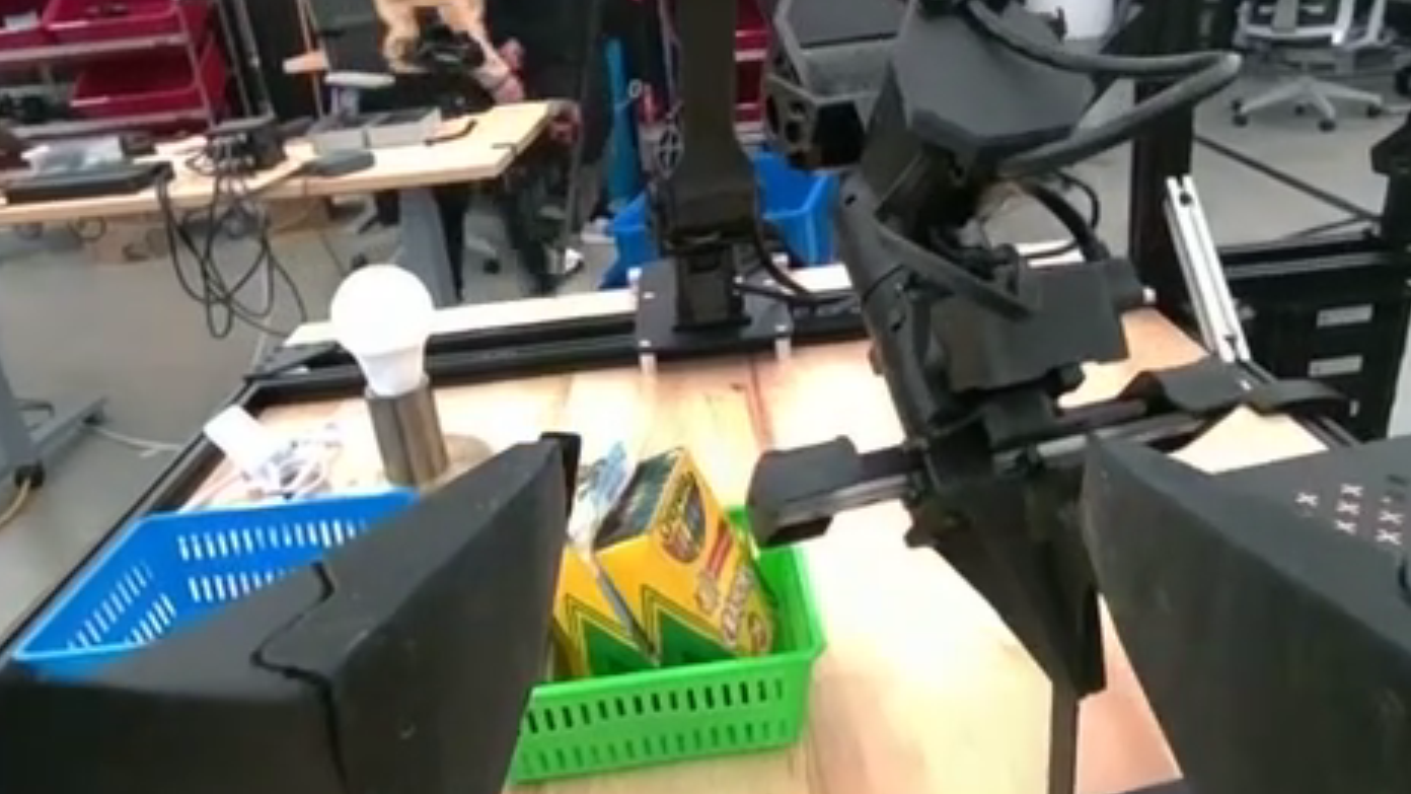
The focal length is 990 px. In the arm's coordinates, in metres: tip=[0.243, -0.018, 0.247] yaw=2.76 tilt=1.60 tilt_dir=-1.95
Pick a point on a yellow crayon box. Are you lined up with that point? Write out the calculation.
Yellow crayon box: pixel (658, 603)
Where the gripper would land if lowered straight down: below the picture
Error right in the picture: about -0.069 m
Error up in the picture: about 0.244 m
Picture right, in the arm's axes = (cos(yaw), sin(yaw)) = (cos(2.76), sin(2.76)) = (-0.928, 0.372)
Picture up, in the arm's axes = (-sin(yaw), cos(yaw)) = (-0.372, -0.928)
Move = error right * picture right + error up * picture up = -0.069 * (-0.928, 0.372) + 0.244 * (-0.372, -0.928) = (-0.027, -0.252) m
New position = tip + move = (0.243, -0.018) + (-0.027, -0.252) = (0.216, -0.270) m
Distance to move = sqrt((-0.027)^2 + (-0.252)^2) = 0.253 m
Lined up (within 0.02 m)? 0.253 >= 0.02, so no
